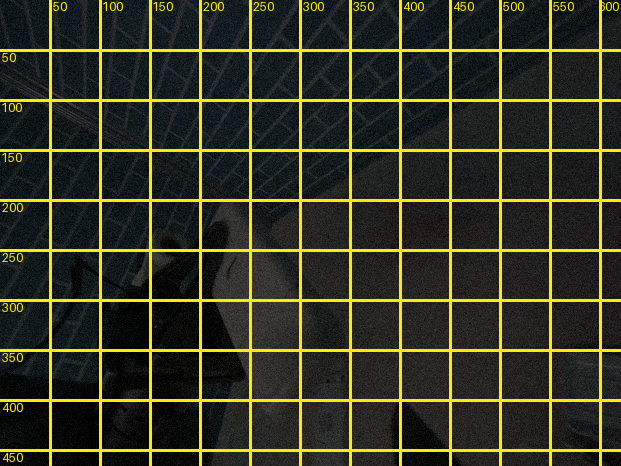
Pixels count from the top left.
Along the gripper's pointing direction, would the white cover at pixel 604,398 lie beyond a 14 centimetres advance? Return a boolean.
False
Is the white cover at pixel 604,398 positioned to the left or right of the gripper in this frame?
Should be right.
